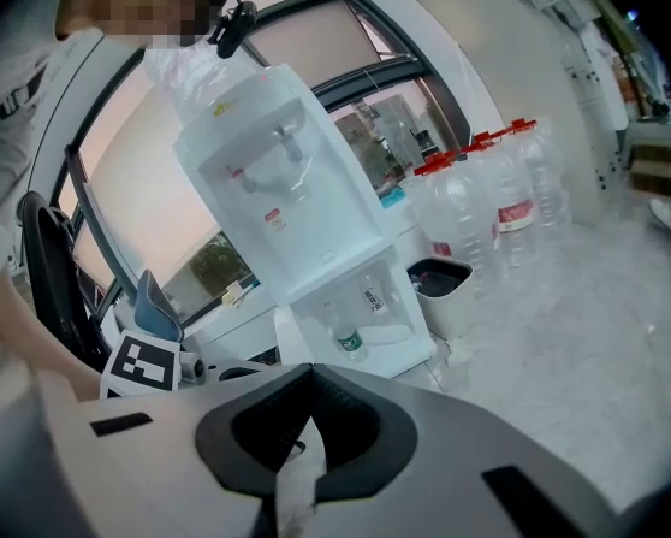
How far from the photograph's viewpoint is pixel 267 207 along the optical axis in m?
0.350

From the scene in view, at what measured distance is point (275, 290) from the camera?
37.2cm

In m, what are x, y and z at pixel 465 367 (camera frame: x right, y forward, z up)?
(0.371, 0.415, -0.268)

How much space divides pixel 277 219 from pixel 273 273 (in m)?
0.115

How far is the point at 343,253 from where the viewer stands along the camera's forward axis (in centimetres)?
39.5

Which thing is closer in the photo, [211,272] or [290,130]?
[290,130]

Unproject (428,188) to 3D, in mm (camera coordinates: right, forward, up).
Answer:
(297, 528, 255)

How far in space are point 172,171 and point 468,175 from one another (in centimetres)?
151.3

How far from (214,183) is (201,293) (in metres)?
1.270

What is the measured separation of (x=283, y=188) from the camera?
344 millimetres

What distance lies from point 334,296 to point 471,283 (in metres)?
0.397

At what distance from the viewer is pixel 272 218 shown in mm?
357

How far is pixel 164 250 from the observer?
970 mm

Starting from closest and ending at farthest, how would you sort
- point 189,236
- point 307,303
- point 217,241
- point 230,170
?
point 230,170, point 307,303, point 189,236, point 217,241

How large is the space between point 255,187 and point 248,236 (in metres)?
0.103

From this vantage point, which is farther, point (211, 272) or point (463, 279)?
point (211, 272)

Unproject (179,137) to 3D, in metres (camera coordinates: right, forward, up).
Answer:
(-0.310, 0.250, 0.278)

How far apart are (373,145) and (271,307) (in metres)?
1.161

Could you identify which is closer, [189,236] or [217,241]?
[189,236]

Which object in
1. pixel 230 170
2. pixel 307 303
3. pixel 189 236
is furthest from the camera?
pixel 189 236

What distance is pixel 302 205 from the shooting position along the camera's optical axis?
1.173ft

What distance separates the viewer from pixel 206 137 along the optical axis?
0.854 ft

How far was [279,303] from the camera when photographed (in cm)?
38.1
